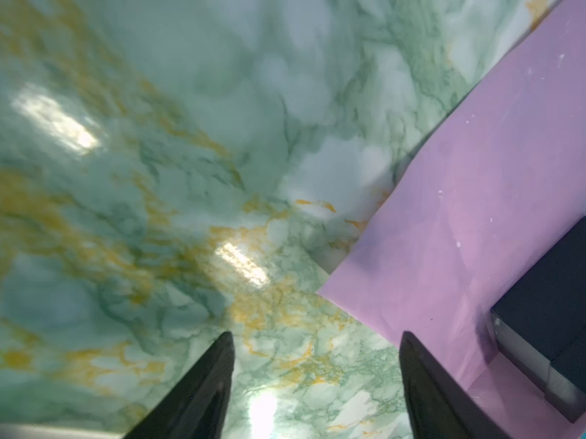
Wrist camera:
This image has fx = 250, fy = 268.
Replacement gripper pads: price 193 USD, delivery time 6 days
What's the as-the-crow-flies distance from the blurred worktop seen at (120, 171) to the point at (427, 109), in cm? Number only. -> 11.1
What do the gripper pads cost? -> The replacement gripper pads cost 193 USD.
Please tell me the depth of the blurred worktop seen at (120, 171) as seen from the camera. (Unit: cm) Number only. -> 7.3
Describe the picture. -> A pink-purple sheet with a dark box-like object on it lies on a shiny green, white and yellow marbled surface, with two dark gripper fingers at the bottom edge.
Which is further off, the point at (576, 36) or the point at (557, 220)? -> point at (557, 220)
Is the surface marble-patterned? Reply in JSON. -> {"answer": "yes"}
